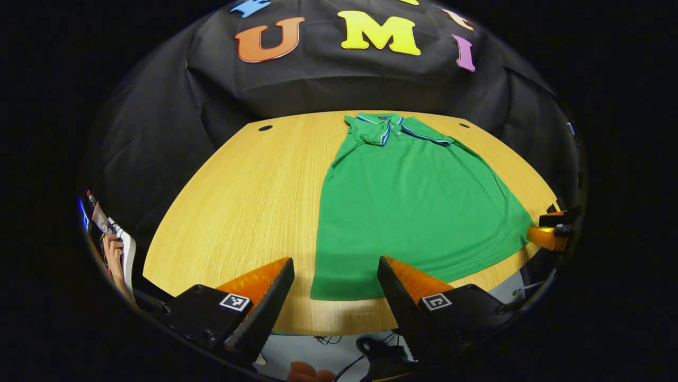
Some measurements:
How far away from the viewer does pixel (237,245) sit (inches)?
7.1 in.
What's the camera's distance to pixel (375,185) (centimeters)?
25.1 cm.
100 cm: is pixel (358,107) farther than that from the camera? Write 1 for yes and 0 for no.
0
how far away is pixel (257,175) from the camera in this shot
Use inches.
11.5 in.
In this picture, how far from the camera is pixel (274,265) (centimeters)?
12.6 cm.
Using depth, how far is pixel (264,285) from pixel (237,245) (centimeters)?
11.5 cm.
